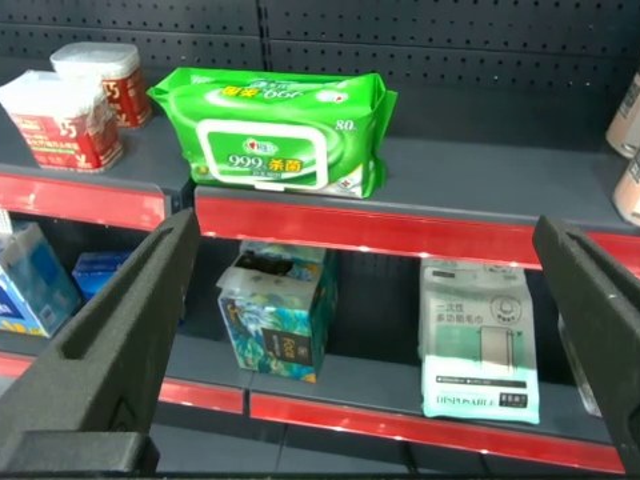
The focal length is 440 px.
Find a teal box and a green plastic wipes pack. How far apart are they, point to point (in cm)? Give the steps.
Teal box: at (0, 271), depth ≈ 62.9 cm
Green plastic wipes pack: at (279, 131), depth ≈ 36.4 cm
Gap in the image plane ≈ 45.5 cm
Depth gap = 62.9 - 36.4 = 26.5 cm
Total distance = sqrt(gap in the image plane^2 + depth gap^2) = sqrt(45.5^2 + 26.5^2) = 52.7 cm
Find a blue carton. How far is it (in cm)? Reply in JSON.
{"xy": [99, 264], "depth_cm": 69.9}
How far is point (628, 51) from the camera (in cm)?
55.1
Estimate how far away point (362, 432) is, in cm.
67.5
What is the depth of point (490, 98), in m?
0.582
